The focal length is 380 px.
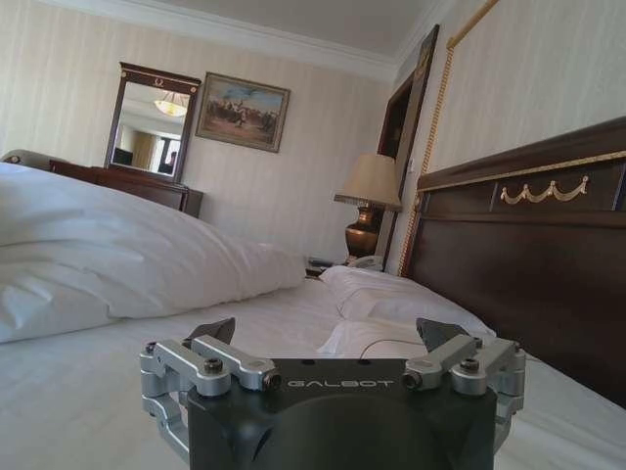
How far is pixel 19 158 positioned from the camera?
9.463 feet

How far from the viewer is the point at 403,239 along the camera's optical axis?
2.295m

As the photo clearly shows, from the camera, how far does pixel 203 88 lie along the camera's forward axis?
361.2cm

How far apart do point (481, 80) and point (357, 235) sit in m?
1.101

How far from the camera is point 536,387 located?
57.1cm

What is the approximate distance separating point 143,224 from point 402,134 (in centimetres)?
233.0

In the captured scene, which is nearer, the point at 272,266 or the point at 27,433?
the point at 27,433

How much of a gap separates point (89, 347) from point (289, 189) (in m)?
3.144

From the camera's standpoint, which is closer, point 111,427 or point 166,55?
point 111,427

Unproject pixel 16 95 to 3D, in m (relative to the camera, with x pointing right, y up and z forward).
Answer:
(-2.735, 1.326, 3.561)

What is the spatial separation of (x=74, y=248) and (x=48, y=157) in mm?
3062

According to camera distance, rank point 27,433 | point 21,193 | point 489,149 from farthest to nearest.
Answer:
point 489,149 > point 21,193 > point 27,433

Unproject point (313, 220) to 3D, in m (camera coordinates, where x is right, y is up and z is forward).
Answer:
(0.050, 0.159, 3.746)

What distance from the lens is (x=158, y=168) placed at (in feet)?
11.898

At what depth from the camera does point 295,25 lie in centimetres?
341.9

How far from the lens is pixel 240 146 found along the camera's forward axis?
12.050 ft

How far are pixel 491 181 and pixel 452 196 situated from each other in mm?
320

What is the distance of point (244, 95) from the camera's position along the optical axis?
11.921ft

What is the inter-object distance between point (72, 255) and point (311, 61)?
3.426m

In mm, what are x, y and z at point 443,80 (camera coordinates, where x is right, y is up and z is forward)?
(761, 880, 2146)

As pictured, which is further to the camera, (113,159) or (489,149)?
(113,159)

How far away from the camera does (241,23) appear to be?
355.8 cm

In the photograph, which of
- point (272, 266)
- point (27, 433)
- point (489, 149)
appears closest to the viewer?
point (27, 433)
